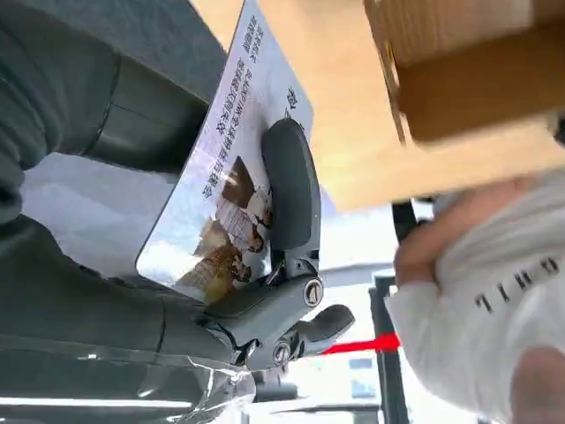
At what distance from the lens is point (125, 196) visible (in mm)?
2055

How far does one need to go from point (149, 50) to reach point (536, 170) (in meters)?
1.136

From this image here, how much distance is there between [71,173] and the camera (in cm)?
184.4

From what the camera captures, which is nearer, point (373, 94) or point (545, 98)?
point (545, 98)

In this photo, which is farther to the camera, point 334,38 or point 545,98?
point 334,38

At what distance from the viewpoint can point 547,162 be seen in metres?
0.490

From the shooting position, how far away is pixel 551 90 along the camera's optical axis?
19.1cm

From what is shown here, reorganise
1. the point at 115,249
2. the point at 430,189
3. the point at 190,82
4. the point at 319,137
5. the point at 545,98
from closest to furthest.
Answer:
the point at 545,98, the point at 319,137, the point at 430,189, the point at 190,82, the point at 115,249

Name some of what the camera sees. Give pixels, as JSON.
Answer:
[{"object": "printed picture card", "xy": [226, 185]}]

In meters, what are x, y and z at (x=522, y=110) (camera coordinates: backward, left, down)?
(-0.193, -0.123, -0.052)

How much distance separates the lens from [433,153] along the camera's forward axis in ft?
1.522

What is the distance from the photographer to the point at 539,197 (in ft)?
2.116

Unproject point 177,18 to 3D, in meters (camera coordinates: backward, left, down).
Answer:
(-1.117, 0.308, -0.564)

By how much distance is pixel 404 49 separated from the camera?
0.228 metres

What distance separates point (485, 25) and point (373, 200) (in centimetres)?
36.6

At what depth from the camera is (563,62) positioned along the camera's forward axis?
0.194 m

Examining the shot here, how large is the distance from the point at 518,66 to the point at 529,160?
341 millimetres

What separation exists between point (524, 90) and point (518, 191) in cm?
54.5
